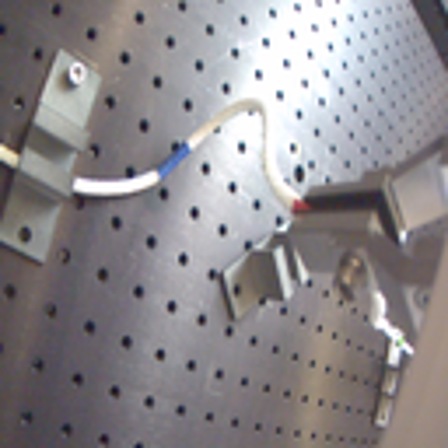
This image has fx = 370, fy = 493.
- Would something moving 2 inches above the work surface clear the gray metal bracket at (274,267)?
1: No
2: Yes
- 2
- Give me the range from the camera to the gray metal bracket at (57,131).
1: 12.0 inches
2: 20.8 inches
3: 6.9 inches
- 3
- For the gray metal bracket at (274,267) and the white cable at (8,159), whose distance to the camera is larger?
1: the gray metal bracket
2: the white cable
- 1
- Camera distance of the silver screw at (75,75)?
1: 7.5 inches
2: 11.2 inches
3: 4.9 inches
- 1
